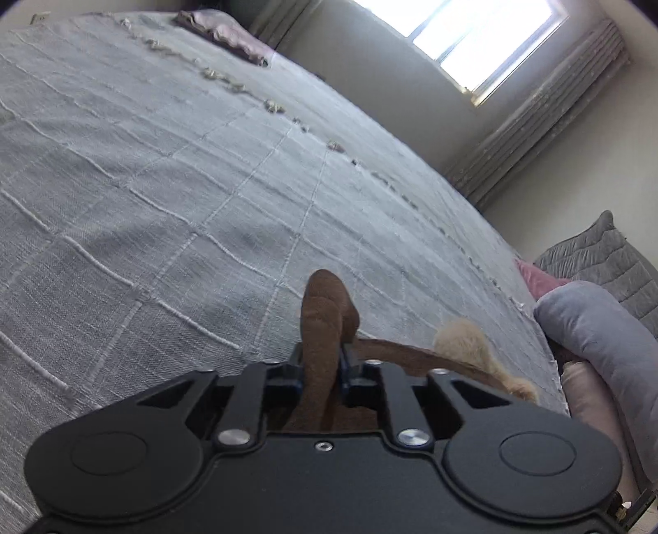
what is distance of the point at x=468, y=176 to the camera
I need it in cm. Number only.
194.4
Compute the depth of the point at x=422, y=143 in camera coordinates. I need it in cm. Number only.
195.6
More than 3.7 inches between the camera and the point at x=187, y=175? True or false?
True.
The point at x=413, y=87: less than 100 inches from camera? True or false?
True.
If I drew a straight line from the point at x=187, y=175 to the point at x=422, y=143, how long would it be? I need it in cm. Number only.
210.2
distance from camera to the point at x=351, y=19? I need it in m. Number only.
1.448
